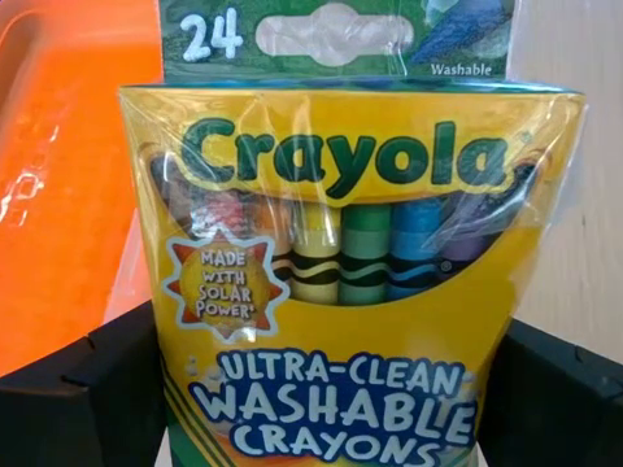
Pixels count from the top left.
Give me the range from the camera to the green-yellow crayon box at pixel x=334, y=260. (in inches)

2.7

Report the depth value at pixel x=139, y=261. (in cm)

17.5

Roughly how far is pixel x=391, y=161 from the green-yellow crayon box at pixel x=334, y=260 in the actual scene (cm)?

1.8

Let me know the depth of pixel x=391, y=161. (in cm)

6.5

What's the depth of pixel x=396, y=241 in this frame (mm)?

68

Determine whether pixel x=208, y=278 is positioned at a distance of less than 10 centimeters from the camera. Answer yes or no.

Yes

